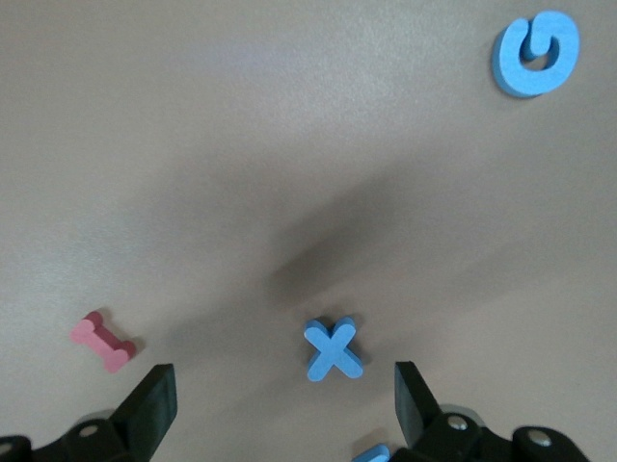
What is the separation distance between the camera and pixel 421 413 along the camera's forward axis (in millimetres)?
114

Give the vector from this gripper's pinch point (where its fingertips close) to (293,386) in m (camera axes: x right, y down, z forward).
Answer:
(0.002, 0.024, 0.039)

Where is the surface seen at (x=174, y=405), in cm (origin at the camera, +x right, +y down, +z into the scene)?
(-5.4, 6.9, 14.8)

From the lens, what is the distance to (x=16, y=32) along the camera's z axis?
162 mm

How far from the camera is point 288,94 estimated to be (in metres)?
0.165

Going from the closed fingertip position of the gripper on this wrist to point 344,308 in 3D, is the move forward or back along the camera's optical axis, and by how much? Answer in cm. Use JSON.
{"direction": "forward", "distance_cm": 2.7}

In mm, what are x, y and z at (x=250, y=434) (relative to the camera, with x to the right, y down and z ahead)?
(-35, 116, 212)

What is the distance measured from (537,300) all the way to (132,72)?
0.221 meters

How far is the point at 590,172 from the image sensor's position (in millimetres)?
169

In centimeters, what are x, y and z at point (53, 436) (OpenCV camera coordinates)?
(-15.0, 12.0, 21.7)

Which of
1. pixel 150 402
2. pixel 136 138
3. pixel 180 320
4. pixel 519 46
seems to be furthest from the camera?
pixel 180 320

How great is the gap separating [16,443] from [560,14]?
0.758ft

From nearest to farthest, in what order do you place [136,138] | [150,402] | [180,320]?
[150,402] → [136,138] → [180,320]

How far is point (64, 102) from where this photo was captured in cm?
16.9

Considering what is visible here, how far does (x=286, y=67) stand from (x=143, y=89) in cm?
6.5

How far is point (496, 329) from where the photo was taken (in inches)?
7.50

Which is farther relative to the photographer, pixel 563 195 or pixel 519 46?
pixel 563 195

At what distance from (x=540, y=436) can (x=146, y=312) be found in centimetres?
17.6

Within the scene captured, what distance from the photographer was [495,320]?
189 millimetres

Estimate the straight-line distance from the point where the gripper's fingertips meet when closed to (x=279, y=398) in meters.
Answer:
0.053

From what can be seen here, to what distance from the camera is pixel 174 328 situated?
197 millimetres

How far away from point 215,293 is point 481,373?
0.481 feet

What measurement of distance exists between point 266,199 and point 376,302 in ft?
0.248

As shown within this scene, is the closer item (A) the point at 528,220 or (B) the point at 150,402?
(B) the point at 150,402

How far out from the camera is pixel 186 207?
180 mm

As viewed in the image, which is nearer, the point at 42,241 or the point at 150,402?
the point at 150,402

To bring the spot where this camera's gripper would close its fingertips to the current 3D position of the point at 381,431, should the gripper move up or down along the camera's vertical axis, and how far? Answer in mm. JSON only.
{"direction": "down", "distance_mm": 52}
